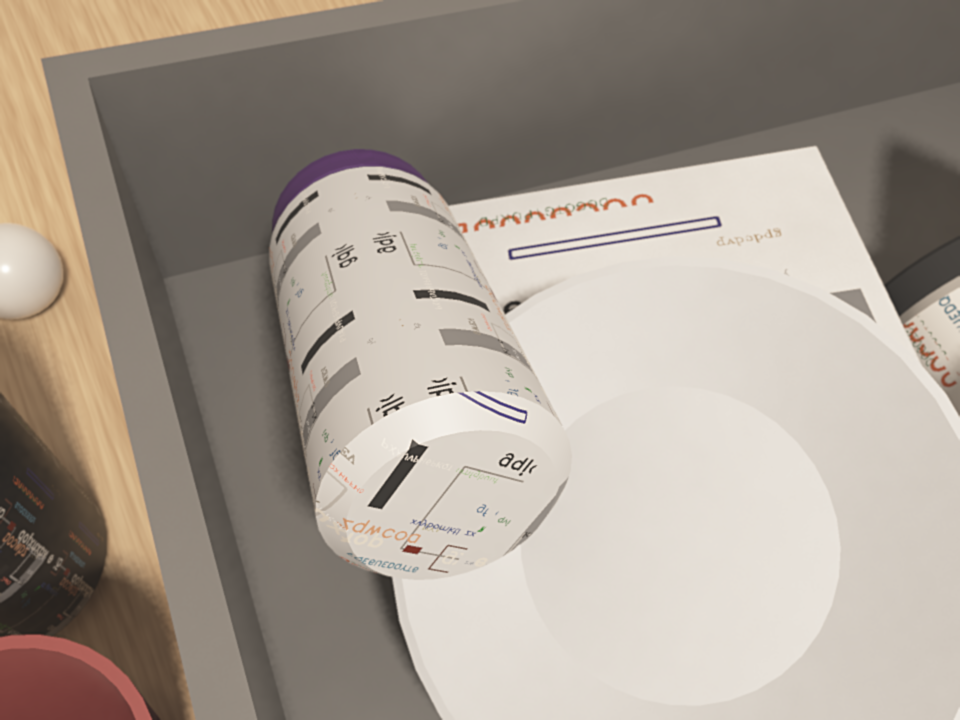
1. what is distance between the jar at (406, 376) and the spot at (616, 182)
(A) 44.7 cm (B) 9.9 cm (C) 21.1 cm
C
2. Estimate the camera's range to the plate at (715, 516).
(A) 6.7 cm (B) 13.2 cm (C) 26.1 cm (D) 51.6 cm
C
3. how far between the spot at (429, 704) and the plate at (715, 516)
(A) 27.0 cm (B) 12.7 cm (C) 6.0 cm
B
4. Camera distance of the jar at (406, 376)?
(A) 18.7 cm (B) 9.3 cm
A
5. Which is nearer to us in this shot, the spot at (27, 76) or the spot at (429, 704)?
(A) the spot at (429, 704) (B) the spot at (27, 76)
A
